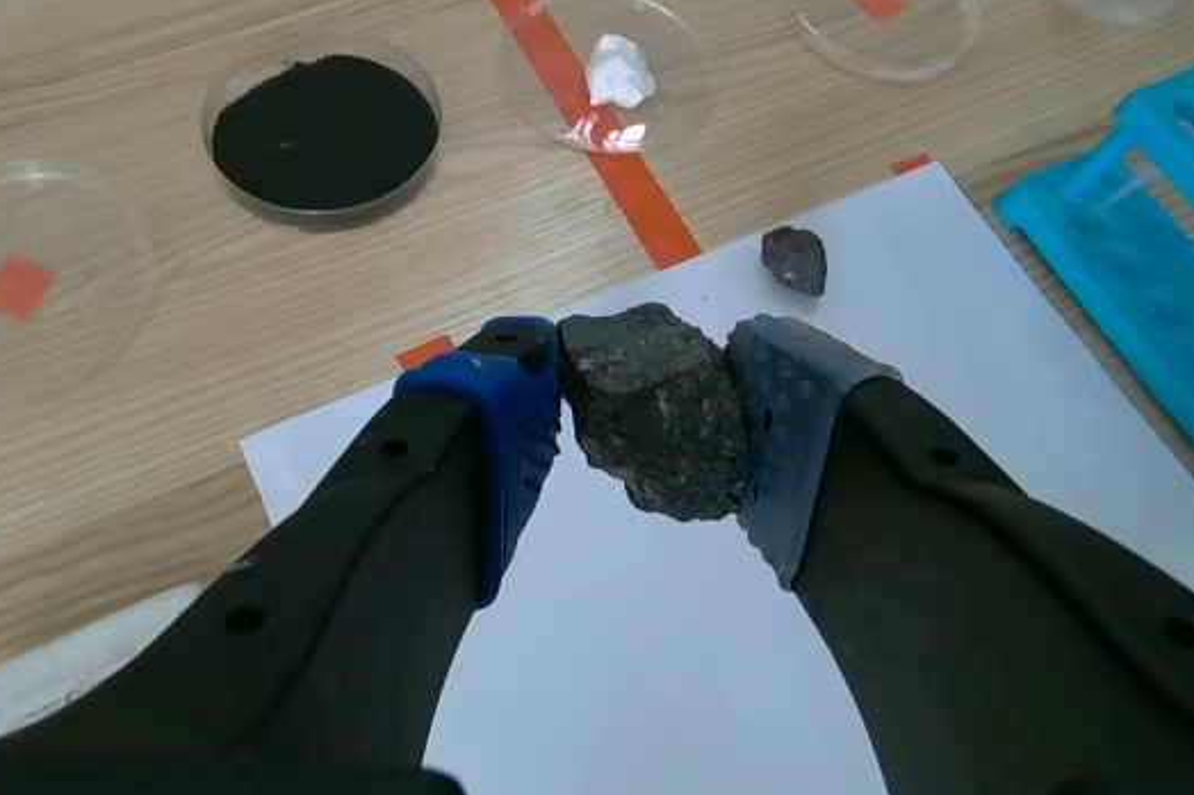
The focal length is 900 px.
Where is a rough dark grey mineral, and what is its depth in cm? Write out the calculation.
Location: (648, 383)
Edge pixels: (636, 308), (673, 517)
Size in pixels = √((673 − 636)² + (517 − 308)²) = 212 px
Physical size ≈ 3.2 cm
Depth = focal length × physical size / size in pixels = 900 × 3.2 / 212 = 13.6 cm
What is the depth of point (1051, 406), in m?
0.323
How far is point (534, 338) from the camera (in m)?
0.127
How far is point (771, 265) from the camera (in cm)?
32.7
